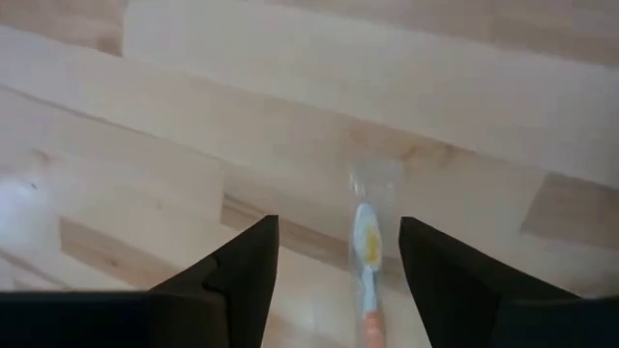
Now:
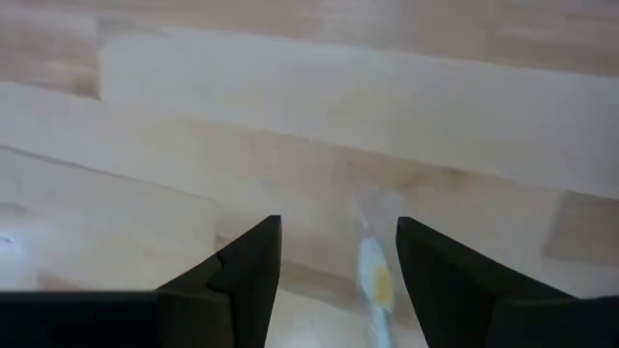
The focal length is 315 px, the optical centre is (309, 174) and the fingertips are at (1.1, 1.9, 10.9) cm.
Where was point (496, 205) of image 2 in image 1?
[484, 181]
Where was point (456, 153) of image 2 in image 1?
[452, 129]
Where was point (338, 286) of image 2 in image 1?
[331, 246]
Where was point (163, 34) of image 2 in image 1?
out of view
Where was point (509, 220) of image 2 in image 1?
[494, 196]
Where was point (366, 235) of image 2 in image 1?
[362, 200]
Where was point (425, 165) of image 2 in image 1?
[421, 138]
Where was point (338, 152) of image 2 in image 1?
[342, 121]
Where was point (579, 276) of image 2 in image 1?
[553, 252]
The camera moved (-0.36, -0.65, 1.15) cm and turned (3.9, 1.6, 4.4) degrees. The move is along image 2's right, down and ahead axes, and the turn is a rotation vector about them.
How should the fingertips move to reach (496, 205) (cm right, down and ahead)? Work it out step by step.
Same point in image 1: (484, 181)
Lens distortion: small
With the camera's turn undone = (484, 181) rotated by (-3.9, -1.6, -4.4) degrees = (474, 189)
Shift in x = 474 − 496 = -22 px
Pixels from centre = 474 − 309 = 165 px
Depth = (focal length × move right − pixels from centre × move ahead) ÷ shift = (315 × (-0.36) − 165 × 1.15) ÷ (-22) = (-113.4 − 189.75) ÷ (-22) = -303.15 ÷ (-22) = 13.8 cm
Right of the camera = (x − centre x) × depth ÷ focal length = (496 − 309) × 13.8 ÷ 315 = 8.2 cm
Down from the camera = (y − centre y) × depth ÷ focal length = (205 − 174) × 13.8 ÷ 315 = 1.4 cm
From the fingertips = (right, down, depth) − fingertips = (8.2, 1.4, 13.8) − (1.1, 1.9, 10.9) = (7.1, -0.5, 2.9) cm
Between the fingers? no
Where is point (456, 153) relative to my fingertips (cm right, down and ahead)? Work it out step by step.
Same point in image 1: (452, 129)
Lens distortion: small
With the camera's turn undone = (452, 129) rotated by (-3.9, -1.6, -4.4) degrees = (437, 141)
Shift in x = 437 − 456 = -19 px
Pixels from centre = 437 − 309 = 128 px
Depth = (focal length × move right − pixels from centre × move ahead) ÷ shift = (315 × (-0.36) − 128 × 1.15) ÷ (-19) = (-113.4 − 147.2) ÷ (-19) = -260.6 ÷ (-19) = 13.7 cm
Right of the camera = (x − centre x) × depth ÷ focal length = (456 − 309) × 13.7 ÷ 315 = 6.4 cm
Down from the camera = (y − centre y) × depth ÷ focal length = (153 − 174) × 13.7 ÷ 315 = -0.9 cm
From the fingertips = (right, down, depth) − fingertips = (6.4, -0.9, 13.7) − (1.1, 1.9, 10.9) = (5.3, -2.8, 2.8) cm
Between the fingers? no
